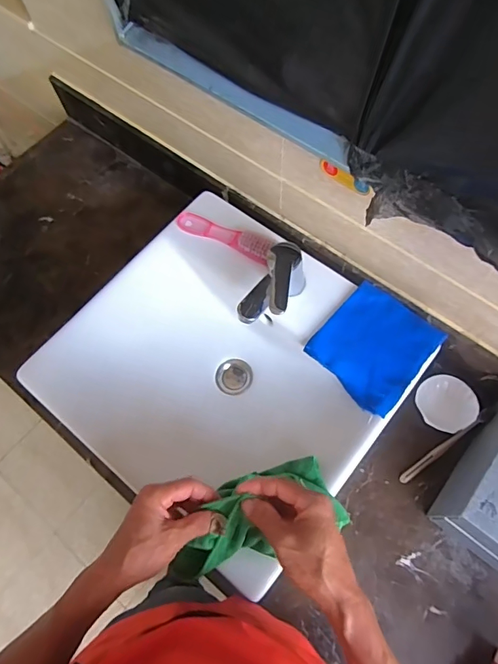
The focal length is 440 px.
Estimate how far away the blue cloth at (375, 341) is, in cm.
64.7
